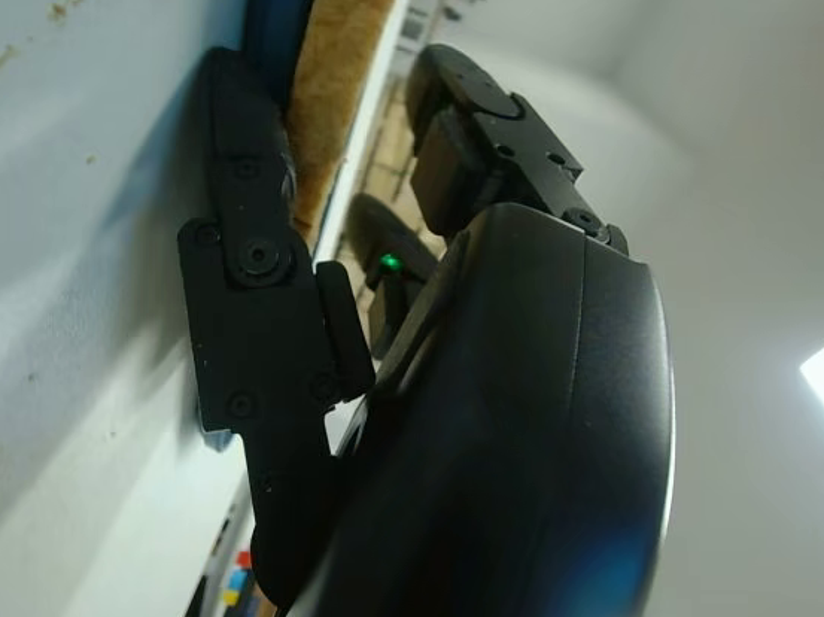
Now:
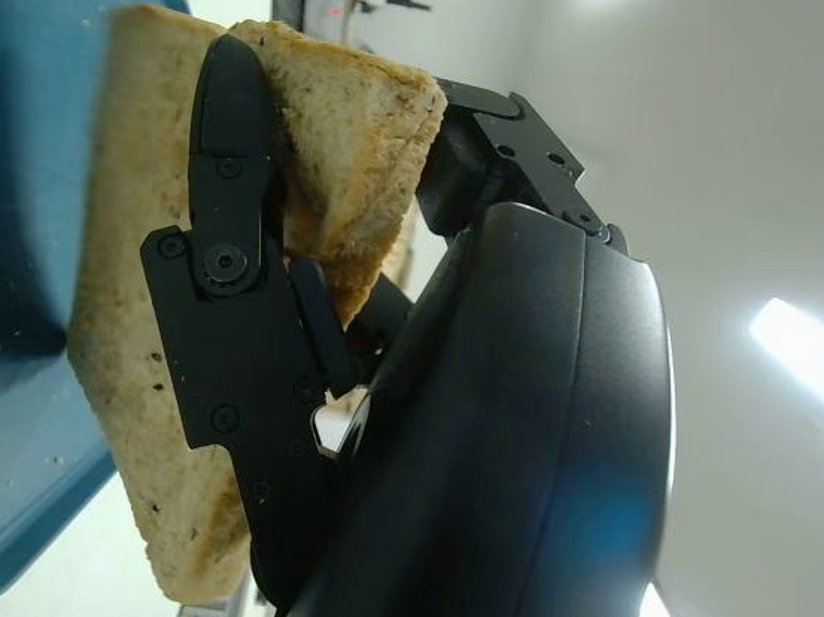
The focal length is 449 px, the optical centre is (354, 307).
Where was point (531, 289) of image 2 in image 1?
on the gripper
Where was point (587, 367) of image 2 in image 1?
on the gripper
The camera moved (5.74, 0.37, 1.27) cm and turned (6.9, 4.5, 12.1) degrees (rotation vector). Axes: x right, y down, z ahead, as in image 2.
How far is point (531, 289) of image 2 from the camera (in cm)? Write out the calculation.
Same point in image 1: it moves with the camera, so can't triangulate
Depth ~ 6.3 cm
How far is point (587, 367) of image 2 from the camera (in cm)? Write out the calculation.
Same point in image 1: it moves with the camera, so can't triangulate
Depth ~ 6.0 cm
